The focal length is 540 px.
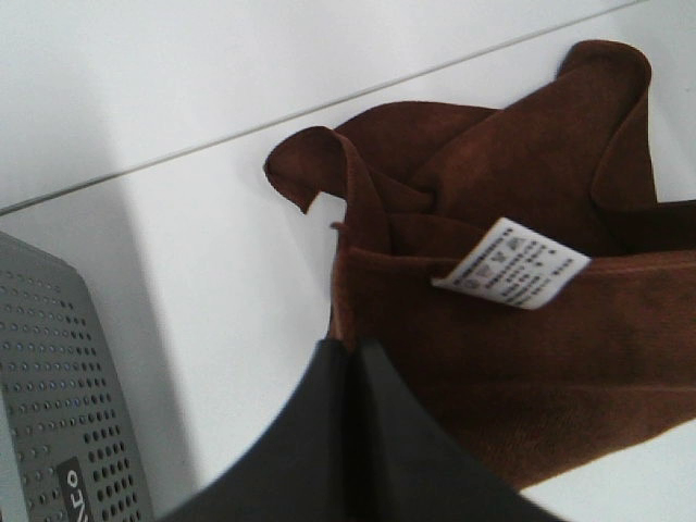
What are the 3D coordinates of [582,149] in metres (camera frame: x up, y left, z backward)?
(0.065, -0.176, -0.403)

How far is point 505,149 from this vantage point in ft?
1.307

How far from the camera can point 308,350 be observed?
38.3cm

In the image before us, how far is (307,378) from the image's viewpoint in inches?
3.81

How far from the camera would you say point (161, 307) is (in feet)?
1.281

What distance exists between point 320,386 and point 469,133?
1.110ft

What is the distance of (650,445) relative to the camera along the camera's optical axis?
14.40 inches

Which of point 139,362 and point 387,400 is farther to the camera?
point 139,362

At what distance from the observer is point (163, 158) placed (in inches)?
16.47

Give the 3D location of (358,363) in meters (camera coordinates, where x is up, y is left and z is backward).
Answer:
(-0.024, -0.002, -0.103)

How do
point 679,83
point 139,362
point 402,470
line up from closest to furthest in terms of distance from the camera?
point 402,470 → point 139,362 → point 679,83

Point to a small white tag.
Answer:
[512,265]

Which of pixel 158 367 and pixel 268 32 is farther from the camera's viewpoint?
pixel 268 32

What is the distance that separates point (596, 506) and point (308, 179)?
29.7 centimetres

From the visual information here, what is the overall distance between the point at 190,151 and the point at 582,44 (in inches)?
12.66

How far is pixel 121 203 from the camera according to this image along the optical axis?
1.343 ft

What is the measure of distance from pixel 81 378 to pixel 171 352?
82mm

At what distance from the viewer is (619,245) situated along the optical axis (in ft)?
1.272
